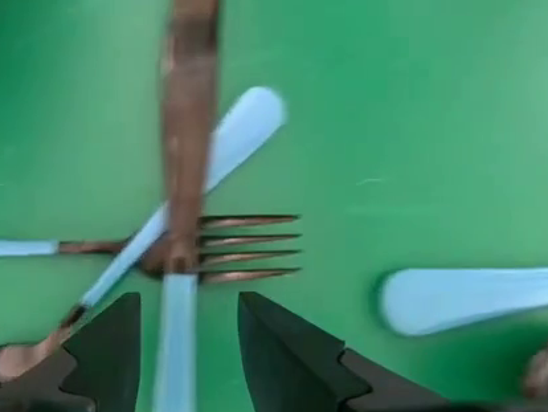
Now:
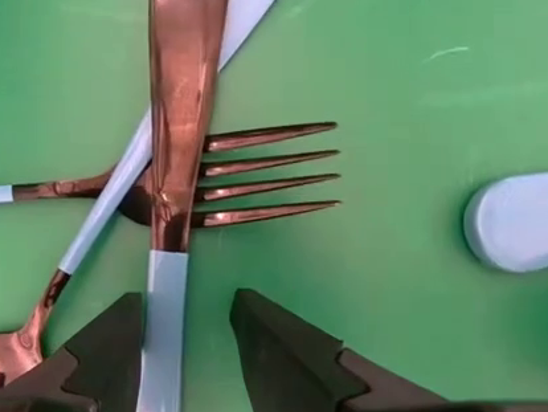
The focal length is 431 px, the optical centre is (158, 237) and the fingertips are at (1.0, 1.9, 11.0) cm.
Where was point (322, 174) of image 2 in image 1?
[287, 250]
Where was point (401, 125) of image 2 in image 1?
[339, 224]
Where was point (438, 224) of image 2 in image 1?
[360, 297]
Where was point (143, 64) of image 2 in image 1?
[156, 155]
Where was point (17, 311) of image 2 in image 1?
[37, 333]
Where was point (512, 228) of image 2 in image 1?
[408, 302]
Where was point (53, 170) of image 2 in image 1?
[84, 232]
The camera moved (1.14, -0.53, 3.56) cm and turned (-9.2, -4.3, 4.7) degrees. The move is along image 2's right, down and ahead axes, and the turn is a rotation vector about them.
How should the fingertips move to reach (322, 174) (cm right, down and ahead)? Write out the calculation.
Match in image 1: (287, 250)
Lens distortion: small
Without the rotation = (287, 250) rotated by (9.2, 4.3, -4.7) degrees = (322, 168)
Parallax in y = 168 - 174 = -6 px, too small to triangulate
Depth ≈ 10.0 cm
Right of the camera = (x - centre x) · depth / focal length = (322 - 158) · 10.0 / 431 = 3.8 cm
Down from the camera = (y - centre y) · depth / focal length = (174 - 237) · 10.0 / 431 = -1.5 cm
Offset = (right, down, depth) - fingertips = (3.8, -1.5, 10.0) - (1.0, 1.9, 11.0) = (2.8, -3.4, -1.0) cm
Between the fingers? no
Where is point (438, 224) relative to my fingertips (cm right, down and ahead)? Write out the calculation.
Match in image 1: (360, 297)
Lens distortion: small
Without the rotation = (360, 297) rotated by (9.2, 4.3, -4.7) degrees = (401, 210)
Parallax in x = 401 - 438 = -37 px
Pixels from centre = 401 - 158 = 243 px
Depth = (focal length · move right - pixels from centre · move ahead) / parallax = (431 · 1.14 - 243 · 3.56) / (-37) = (491.34 - 865.08) / (-37) = -373.74 / (-37) = 10.1 cm
Right of the camera = (x - centre x) · depth / focal length = (438 - 158) · 10.1 / 431 = 6.6 cm
Down from the camera = (y - centre y) · depth / focal length = (224 - 237) · 10.1 / 431 = -0.3 cm
Offset = (right, down, depth) - fingertips = (6.6, -0.3, 10.1) - (1.0, 1.9, 11.0) = (5.6, -2.2, -0.9) cm
Between the fingers? no
